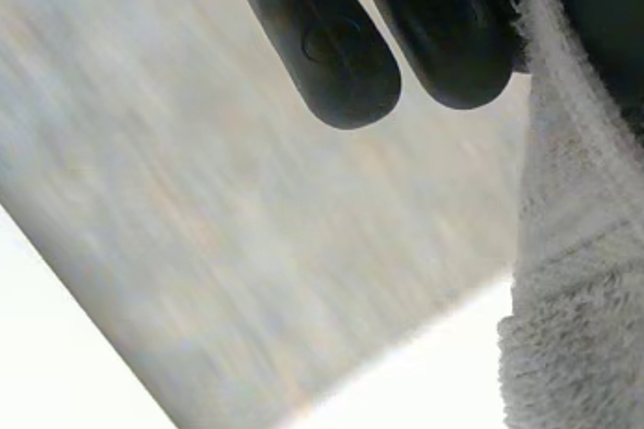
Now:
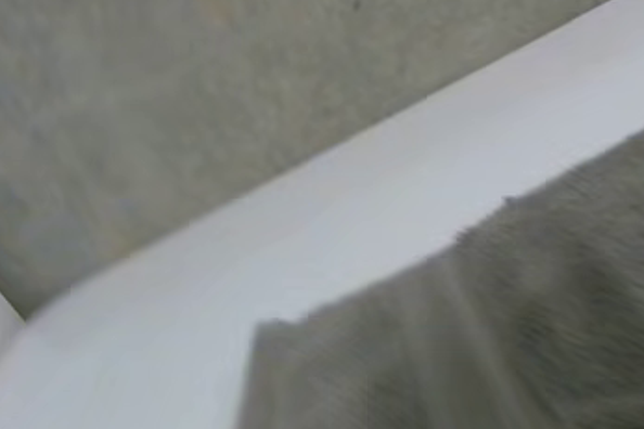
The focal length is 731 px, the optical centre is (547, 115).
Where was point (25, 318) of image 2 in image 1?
out of view
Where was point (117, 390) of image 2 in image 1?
out of view
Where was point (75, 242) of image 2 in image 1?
[260, 396]
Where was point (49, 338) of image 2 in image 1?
out of view
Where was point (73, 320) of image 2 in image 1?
out of view
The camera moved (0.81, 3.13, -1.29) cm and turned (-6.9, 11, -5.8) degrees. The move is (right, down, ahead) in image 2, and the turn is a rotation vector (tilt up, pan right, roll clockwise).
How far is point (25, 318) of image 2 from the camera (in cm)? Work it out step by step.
Match in image 1: out of view, so can't triangulate
Estimated depth ≈ 57.4 cm
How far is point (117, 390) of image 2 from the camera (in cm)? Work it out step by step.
Match in image 1: out of view, so can't triangulate
Estimated depth ≈ 41.7 cm
